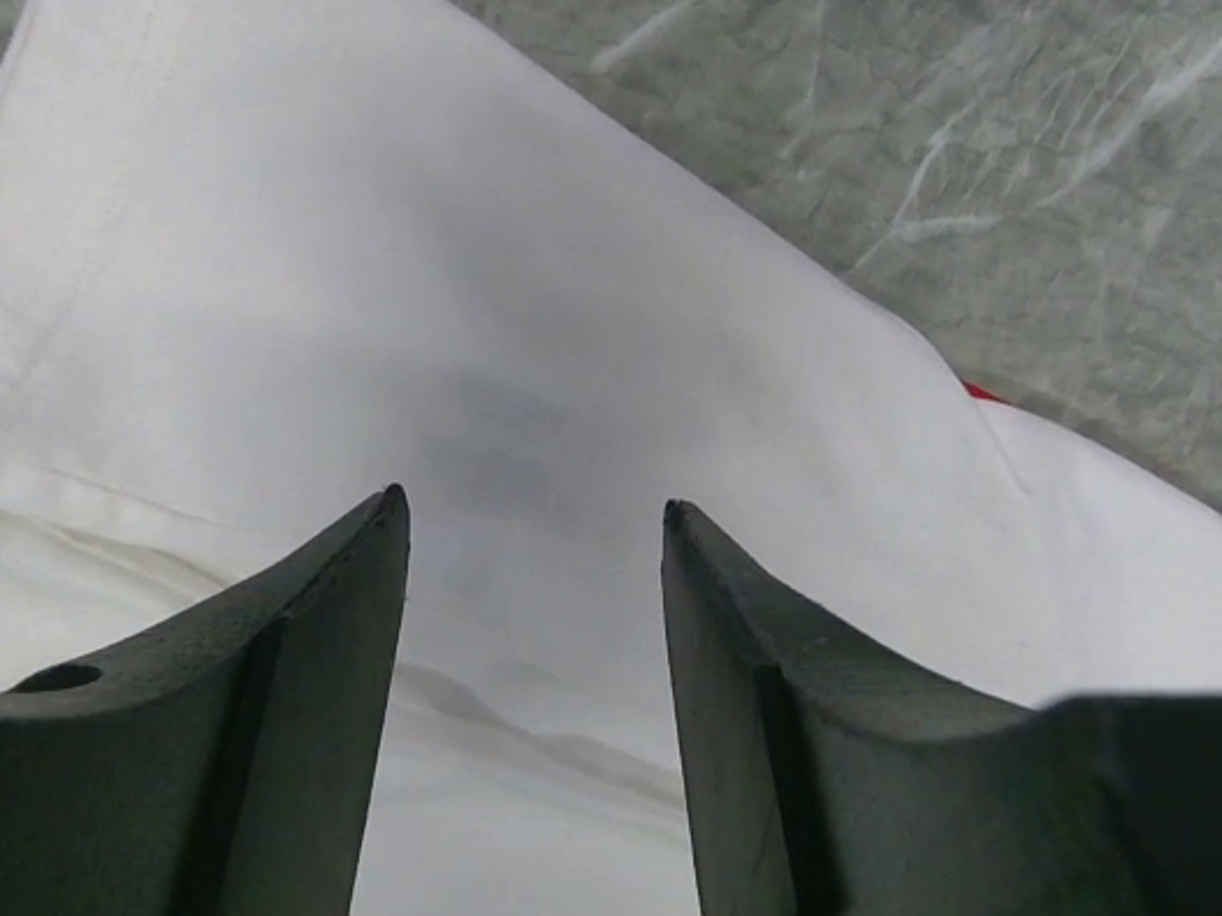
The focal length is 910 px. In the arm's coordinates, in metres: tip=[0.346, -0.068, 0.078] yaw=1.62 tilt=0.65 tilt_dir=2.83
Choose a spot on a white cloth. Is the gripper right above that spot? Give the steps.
White cloth: pixel (281, 251)
Where the gripper would land: (473, 408)
Gap right in the picture ≈ -0.040 m
Gap up in the picture ≈ 0.037 m
Picture right, in the arm's axes = (cos(yaw), sin(yaw)) = (cos(1.62), sin(1.62)) = (-0.049, 0.999)
Picture up, in the arm's axes = (-sin(yaw), cos(yaw)) = (-0.999, -0.049)
Move = gap right × picture right + gap up × picture up = -0.040 × (-0.049, 0.999) + 0.037 × (-0.999, -0.049) = (-0.035, -0.042) m
Goal = tip + move = (0.346, -0.068) + (-0.035, -0.042) = (0.311, -0.110) m
Distance to move = √((-0.035)² + (-0.042)²) = 0.055 m
Lined up (within 0.02 m)? 0.055 ≥ 0.02, so no
